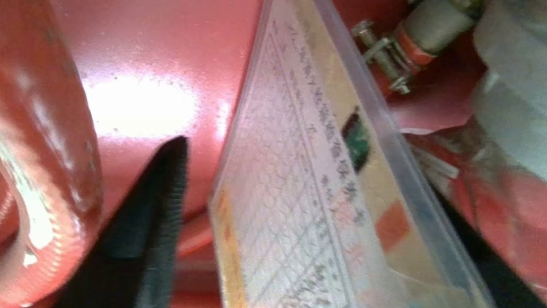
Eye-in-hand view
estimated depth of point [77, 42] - 16.8 centimeters.
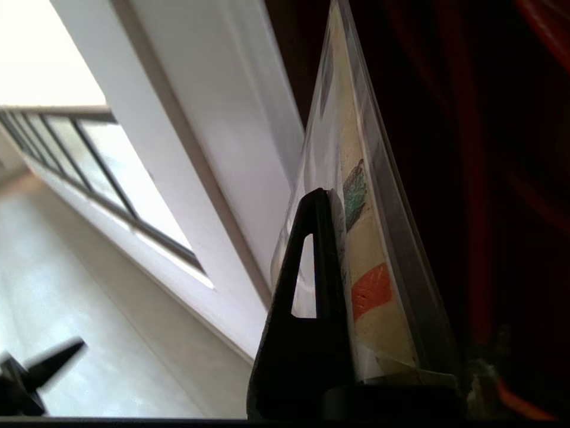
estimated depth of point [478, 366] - 34.9 centimeters.
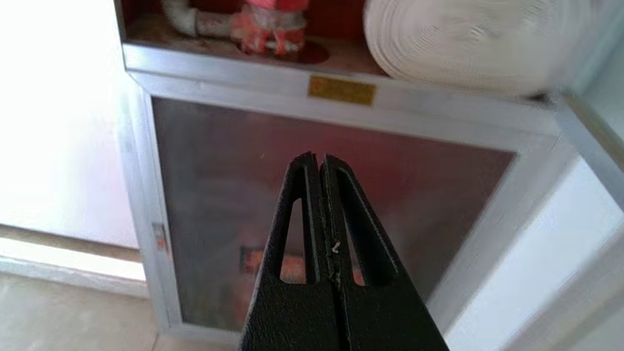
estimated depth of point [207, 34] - 58.9 centimeters.
